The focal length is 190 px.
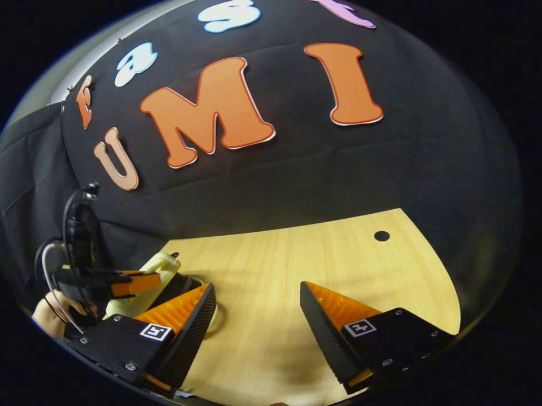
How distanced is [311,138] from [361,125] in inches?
6.22

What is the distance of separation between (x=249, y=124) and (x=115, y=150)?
0.545m

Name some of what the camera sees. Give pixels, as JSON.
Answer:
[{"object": "suitcase", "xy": [133, 304]}]

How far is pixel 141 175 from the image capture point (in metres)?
0.558

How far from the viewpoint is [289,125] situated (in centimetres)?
44.5

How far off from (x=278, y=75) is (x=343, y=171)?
1.191 ft

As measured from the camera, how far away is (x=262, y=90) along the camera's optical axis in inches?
15.22

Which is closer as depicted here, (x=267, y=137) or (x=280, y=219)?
(x=267, y=137)

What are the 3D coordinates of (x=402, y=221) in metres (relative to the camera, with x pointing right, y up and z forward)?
(0.479, -0.071, 0.530)

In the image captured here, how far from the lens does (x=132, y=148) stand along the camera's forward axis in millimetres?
489

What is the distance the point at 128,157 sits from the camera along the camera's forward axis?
509 millimetres

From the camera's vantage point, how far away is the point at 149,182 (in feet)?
1.895

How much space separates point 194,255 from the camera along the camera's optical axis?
68.8cm

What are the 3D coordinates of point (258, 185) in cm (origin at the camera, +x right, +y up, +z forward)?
(-3.9, 6.2, 57.2)

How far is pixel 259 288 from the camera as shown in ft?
1.542

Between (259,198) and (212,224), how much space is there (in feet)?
0.818

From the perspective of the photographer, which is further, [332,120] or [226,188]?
[226,188]

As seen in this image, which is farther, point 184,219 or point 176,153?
point 184,219
